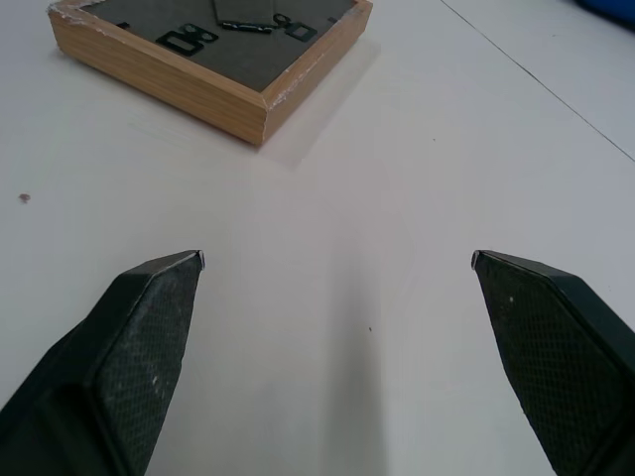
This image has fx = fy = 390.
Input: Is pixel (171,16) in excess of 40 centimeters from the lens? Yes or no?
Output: No
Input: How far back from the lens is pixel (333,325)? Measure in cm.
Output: 13.8 centimeters
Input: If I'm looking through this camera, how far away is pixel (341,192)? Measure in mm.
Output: 178 millimeters
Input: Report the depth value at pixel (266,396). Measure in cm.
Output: 11.8 centimeters
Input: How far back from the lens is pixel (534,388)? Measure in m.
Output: 0.075 meters
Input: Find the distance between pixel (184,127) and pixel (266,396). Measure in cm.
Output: 12.4 centimeters
